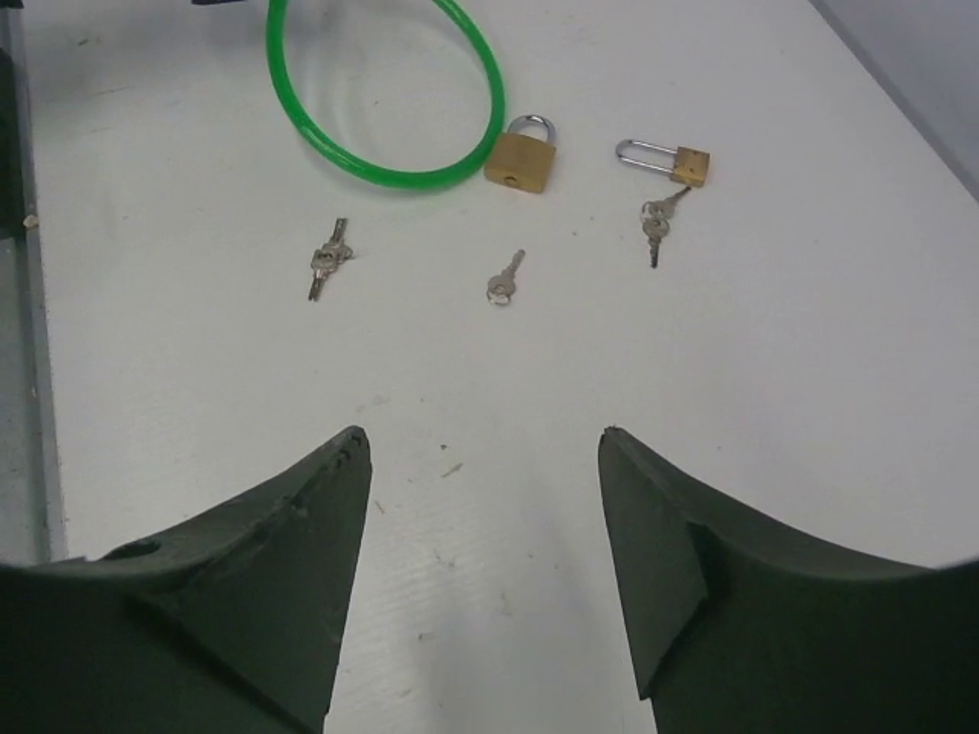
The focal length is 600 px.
The along-axis distance from the fingertips to the padlock @ x=522, y=159 works out to 13.2 inches.
For alignment with the padlock @ x=522, y=159, the direction of travel is right.
To be in line with the key @ x=500, y=286, the fingertips should slide 0.3 inches to the right.
